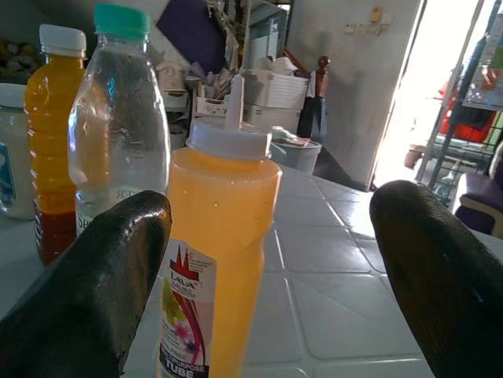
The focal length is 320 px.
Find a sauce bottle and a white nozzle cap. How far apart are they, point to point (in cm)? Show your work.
Sauce bottle: pixel (53, 86), depth ≈ 23.9 cm
White nozzle cap: pixel (58, 39), depth ≈ 23.1 cm
Gap in the image plane ≈ 3.3 cm
Depth gap = 23.9 − 23.1 = 0.8 cm
Straight-line distance = √(gap in the image plane² + depth gap²) = √(3.3² + 0.8²) = 3.4 cm
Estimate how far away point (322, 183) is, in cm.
64.3
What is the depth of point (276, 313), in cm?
26.7
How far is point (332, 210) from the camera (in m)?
0.511
